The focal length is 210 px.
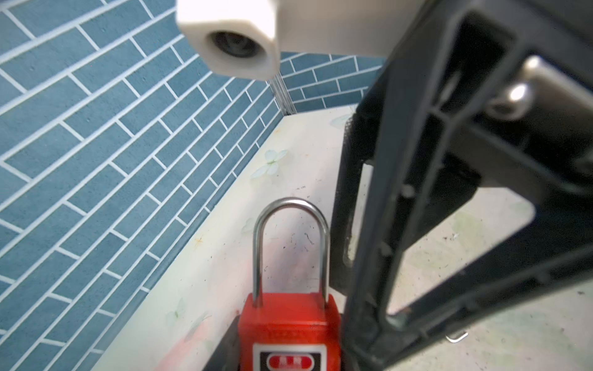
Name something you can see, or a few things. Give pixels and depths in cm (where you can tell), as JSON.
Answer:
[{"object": "red padlock", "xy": [289, 324], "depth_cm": 7.3}, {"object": "steel shackle", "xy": [291, 203]}]

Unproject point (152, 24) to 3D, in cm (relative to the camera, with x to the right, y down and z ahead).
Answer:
(-29.0, -30.0, 43.6)

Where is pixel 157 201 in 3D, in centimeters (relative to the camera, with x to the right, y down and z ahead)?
(-31.1, 3.5, 45.1)

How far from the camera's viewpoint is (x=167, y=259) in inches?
18.81

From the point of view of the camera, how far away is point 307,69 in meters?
0.643

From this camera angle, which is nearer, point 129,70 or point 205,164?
point 129,70

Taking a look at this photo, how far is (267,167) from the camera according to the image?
1.786 feet

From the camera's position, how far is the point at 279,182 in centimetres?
48.2

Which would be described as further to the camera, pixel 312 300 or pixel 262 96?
pixel 262 96

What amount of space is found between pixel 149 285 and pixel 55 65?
0.411 metres

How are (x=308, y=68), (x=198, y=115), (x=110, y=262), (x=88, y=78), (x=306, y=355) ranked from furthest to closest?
(x=308, y=68)
(x=198, y=115)
(x=110, y=262)
(x=88, y=78)
(x=306, y=355)

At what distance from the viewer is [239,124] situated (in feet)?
2.016

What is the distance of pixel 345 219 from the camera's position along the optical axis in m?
0.103

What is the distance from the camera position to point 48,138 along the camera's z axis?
0.324m

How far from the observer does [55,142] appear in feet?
1.084

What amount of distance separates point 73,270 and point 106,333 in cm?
14.7

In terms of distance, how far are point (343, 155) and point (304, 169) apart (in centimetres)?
36.9

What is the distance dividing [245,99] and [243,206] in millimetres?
318
